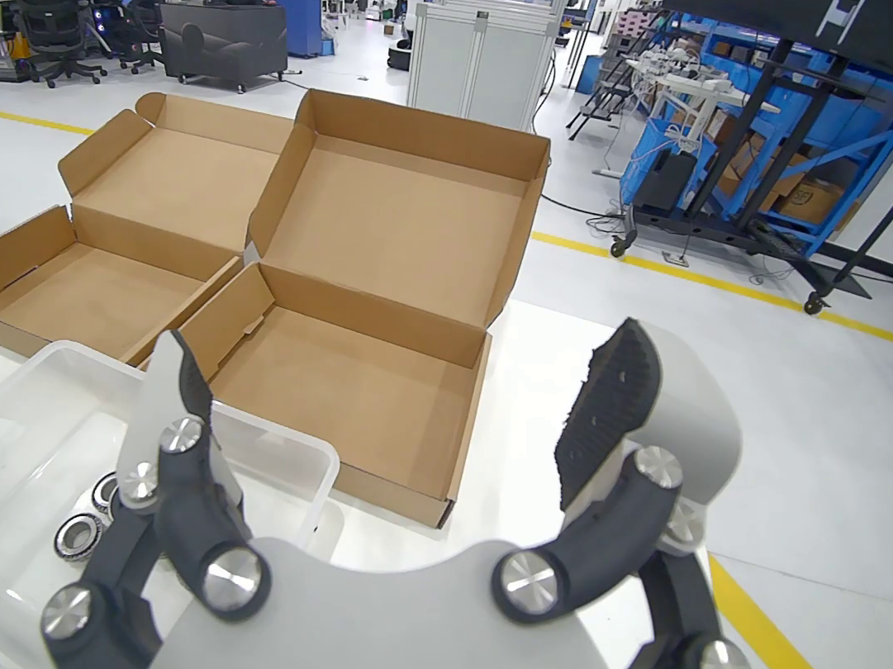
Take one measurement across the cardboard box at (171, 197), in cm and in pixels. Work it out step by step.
True size ≈ 46.7 cm
Edges: (4, 345), (265, 115)
Size in pixels = √((265 − 4)² + (345 − 115)²) = 348 px
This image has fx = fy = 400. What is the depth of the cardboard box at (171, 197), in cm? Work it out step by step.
Depth = focal length × true size / size in pixels = 400 × 46.7 / 348 = 53.7 cm
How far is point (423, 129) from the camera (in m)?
0.49
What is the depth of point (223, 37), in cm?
258.9
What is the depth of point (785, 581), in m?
0.82
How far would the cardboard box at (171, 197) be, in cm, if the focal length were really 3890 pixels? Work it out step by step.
Depth = focal length × true size / size in pixels = 3890 × 46.7 / 348 = 522.0 cm
